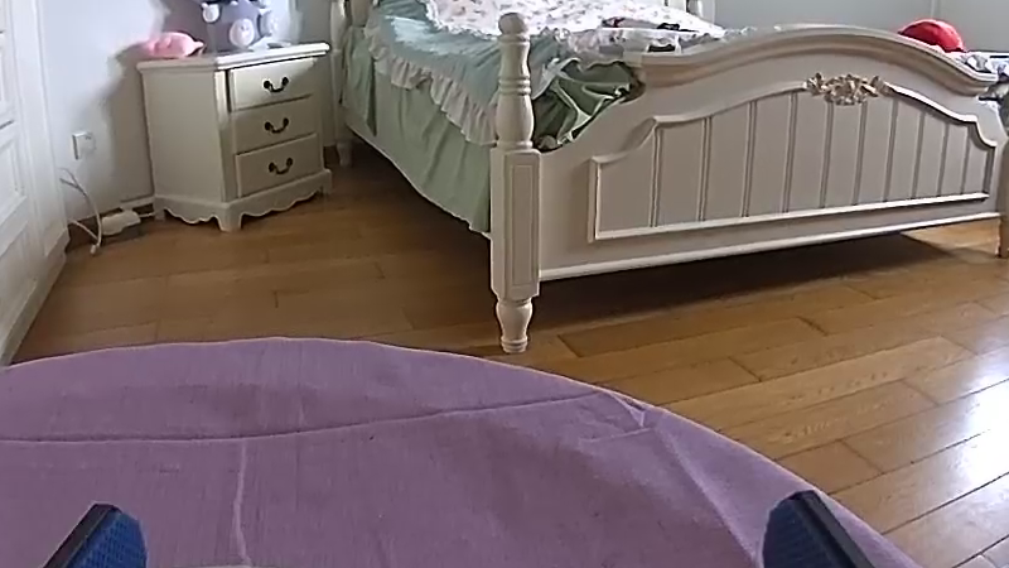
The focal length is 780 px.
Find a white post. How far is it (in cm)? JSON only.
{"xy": [517, 171], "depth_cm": 152.6}
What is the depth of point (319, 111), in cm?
289.1
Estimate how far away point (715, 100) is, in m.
1.644
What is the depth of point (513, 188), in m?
1.537
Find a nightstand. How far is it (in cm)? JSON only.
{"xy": [236, 124], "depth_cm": 255.4}
